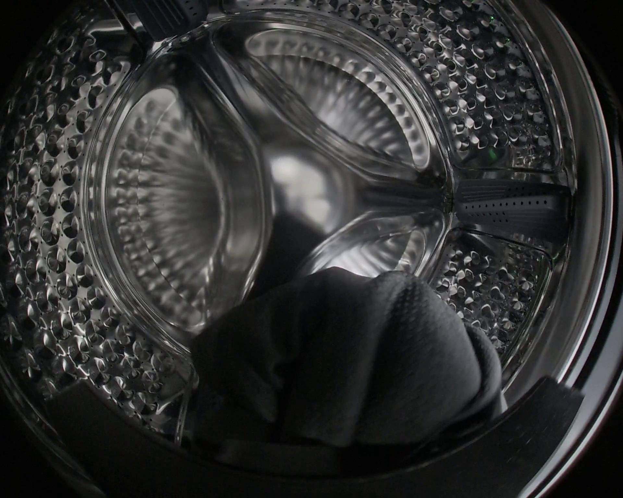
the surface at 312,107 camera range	12.9 centimeters
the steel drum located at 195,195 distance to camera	12.8 centimeters
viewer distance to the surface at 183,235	13.7 centimeters
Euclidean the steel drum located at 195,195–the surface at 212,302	10.9 centimeters
